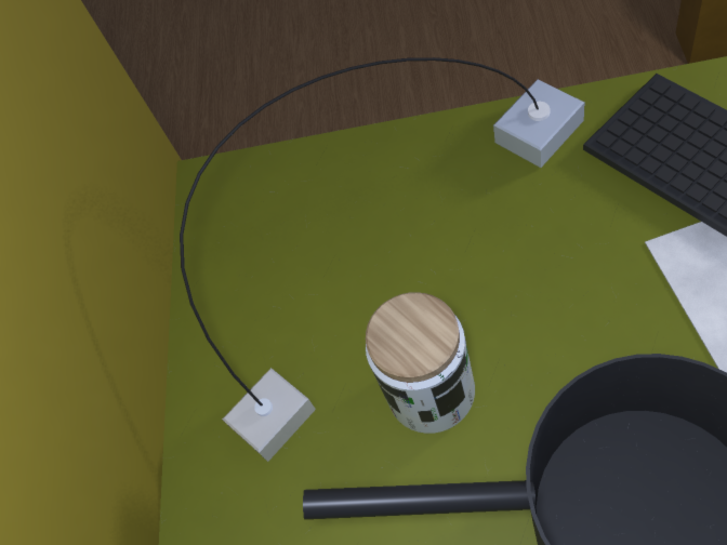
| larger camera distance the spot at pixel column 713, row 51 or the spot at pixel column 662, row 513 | The spot at pixel column 713, row 51 |
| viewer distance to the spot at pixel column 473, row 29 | 228.9 centimetres |
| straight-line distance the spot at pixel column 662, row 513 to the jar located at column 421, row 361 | 24.7 centimetres |
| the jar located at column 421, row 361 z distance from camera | 64.6 centimetres |
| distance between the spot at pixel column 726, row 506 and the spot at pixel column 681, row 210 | 30.6 centimetres |
